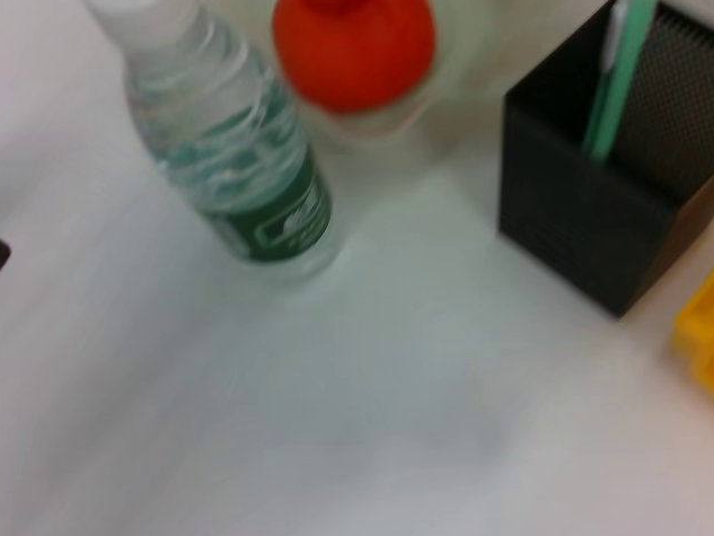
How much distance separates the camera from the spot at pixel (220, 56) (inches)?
Roughly 9 in
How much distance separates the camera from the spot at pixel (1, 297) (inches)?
Roughly 15 in
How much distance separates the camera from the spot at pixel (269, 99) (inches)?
Roughly 10 in
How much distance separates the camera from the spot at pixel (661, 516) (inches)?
Roughly 11 in
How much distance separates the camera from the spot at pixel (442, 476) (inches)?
Roughly 12 in
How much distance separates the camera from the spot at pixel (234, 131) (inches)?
Roughly 10 in
